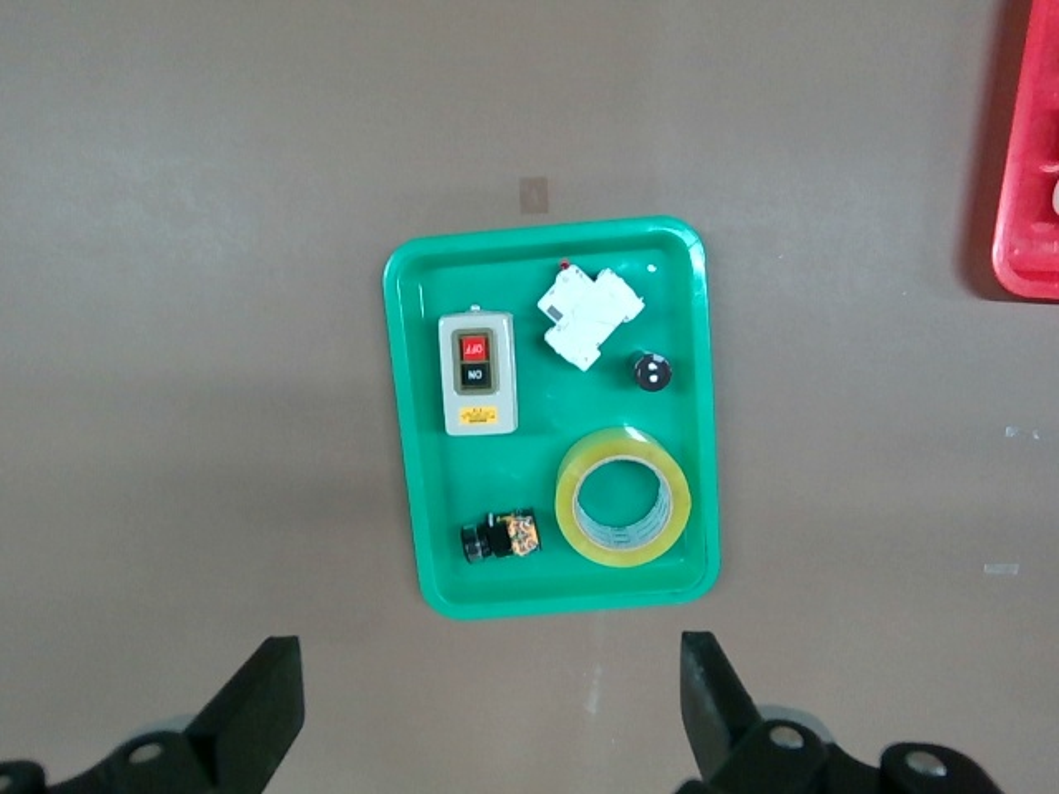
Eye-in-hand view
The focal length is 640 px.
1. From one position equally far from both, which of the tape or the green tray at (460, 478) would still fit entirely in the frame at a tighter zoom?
the tape
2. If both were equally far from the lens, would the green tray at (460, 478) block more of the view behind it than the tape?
yes
